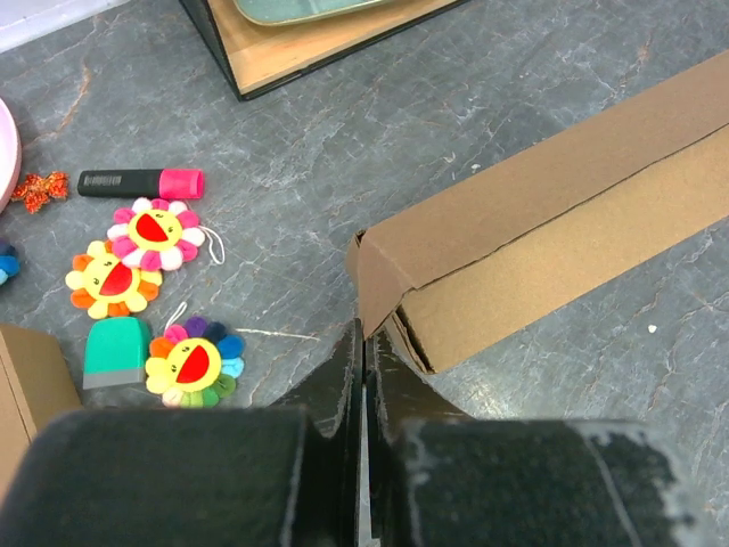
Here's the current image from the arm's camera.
To reach the green block at column 117, row 344 from the image centre, should the gripper move away from or towards the image's left edge?
Answer:
towards
Suppose the image is mirrored across its horizontal midline. Is the box at column 37, row 386 then right or left of centre?
Answer:
left
